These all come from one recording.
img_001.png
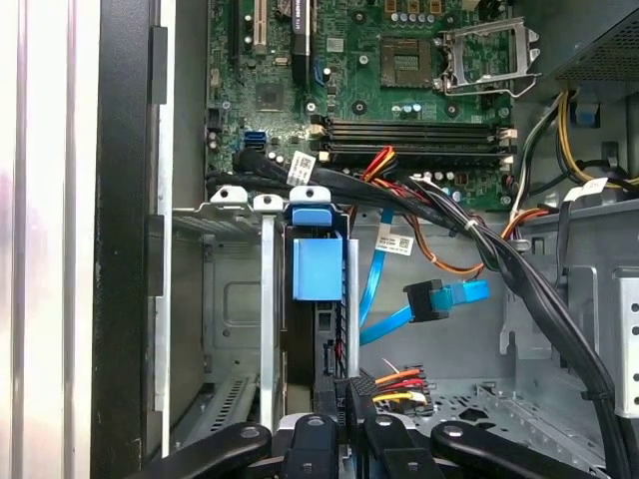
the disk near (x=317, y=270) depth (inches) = 6.7
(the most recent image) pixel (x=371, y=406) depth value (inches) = 5.0
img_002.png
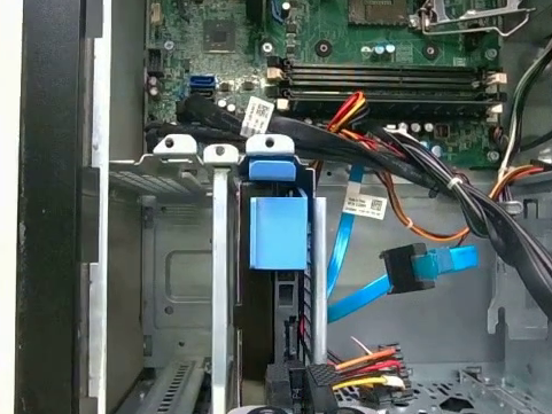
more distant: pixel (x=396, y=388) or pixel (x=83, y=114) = pixel (x=396, y=388)
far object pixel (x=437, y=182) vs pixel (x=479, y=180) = pixel (x=479, y=180)
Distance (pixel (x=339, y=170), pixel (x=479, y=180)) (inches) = 4.0
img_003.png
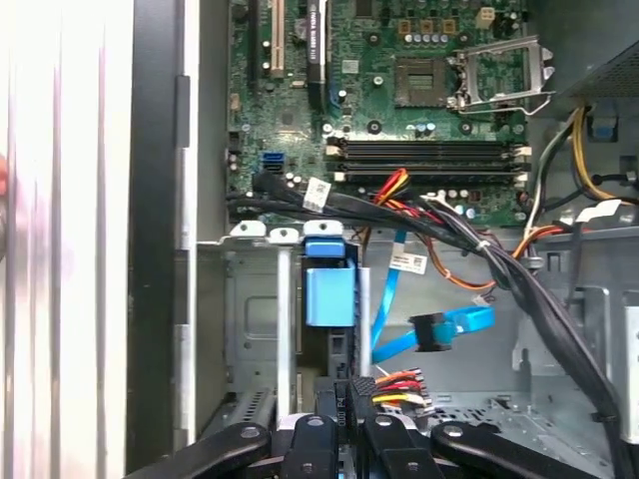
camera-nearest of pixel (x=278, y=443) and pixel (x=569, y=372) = pixel (x=278, y=443)
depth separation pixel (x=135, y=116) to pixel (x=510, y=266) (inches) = 3.5
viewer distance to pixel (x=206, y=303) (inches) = 10.9
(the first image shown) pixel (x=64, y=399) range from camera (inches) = 12.5
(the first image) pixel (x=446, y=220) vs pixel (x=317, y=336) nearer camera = pixel (x=317, y=336)
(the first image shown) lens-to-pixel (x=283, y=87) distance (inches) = 12.4
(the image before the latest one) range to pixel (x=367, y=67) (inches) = 12.2
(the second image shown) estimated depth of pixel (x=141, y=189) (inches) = 10.5
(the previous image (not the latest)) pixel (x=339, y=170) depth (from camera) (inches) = 12.7
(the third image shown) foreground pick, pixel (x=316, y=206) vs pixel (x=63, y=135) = pixel (x=316, y=206)
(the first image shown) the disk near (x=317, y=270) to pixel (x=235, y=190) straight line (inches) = 1.9
